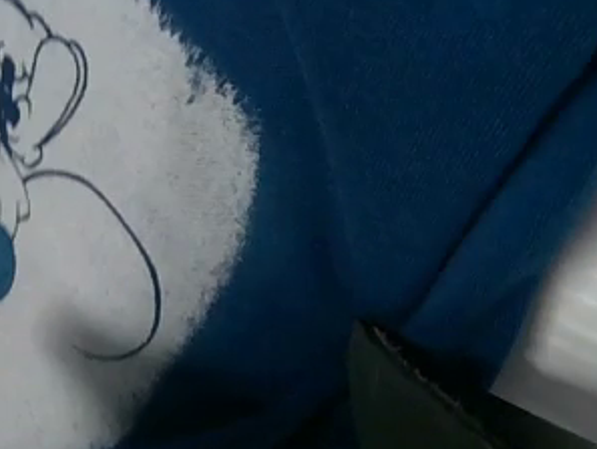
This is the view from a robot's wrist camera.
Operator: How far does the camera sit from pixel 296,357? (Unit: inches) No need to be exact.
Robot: 6 inches
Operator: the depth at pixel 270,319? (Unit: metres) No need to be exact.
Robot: 0.14 metres
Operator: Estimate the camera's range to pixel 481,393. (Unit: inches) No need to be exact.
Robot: 4 inches
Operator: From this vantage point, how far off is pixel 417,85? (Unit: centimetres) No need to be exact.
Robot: 12 centimetres
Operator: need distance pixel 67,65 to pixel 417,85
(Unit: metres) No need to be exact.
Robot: 0.08 metres
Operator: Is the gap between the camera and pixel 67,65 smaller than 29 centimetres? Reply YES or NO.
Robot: YES
